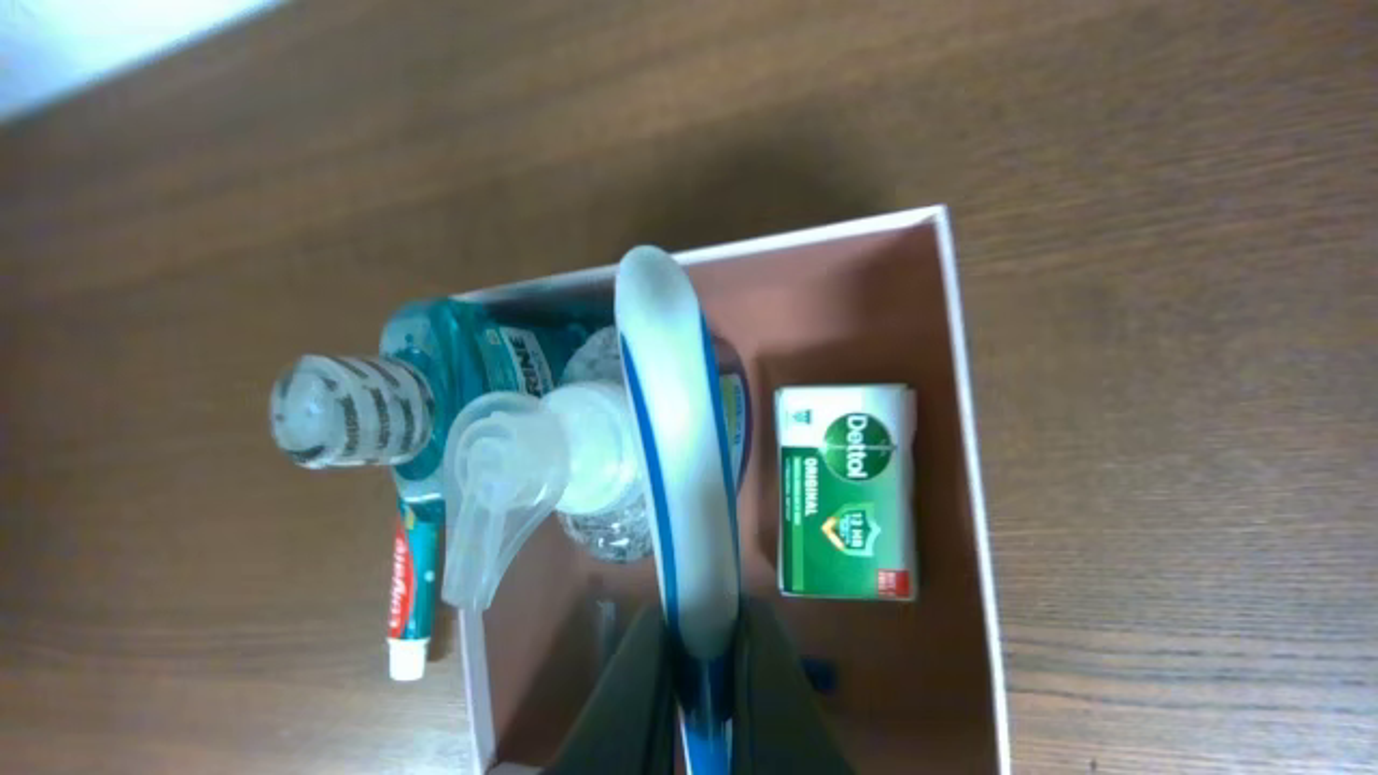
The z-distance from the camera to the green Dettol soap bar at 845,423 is 28.4 cm.
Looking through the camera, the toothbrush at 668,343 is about 7.8 cm away.
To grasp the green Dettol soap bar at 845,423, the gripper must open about 5.1 cm.
